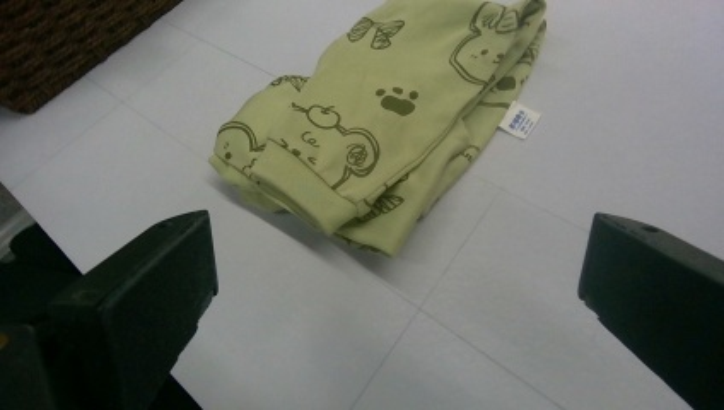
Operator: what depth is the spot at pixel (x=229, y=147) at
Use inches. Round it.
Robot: around 9 in
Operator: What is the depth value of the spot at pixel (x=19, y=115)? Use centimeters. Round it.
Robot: around 32 cm
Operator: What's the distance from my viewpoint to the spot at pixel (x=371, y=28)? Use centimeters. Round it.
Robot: around 28 cm
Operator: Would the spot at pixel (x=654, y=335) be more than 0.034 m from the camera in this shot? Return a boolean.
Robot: true
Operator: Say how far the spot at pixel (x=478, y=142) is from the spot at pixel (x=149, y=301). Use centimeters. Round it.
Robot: around 22 cm
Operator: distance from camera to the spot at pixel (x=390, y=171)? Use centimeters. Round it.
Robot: around 22 cm
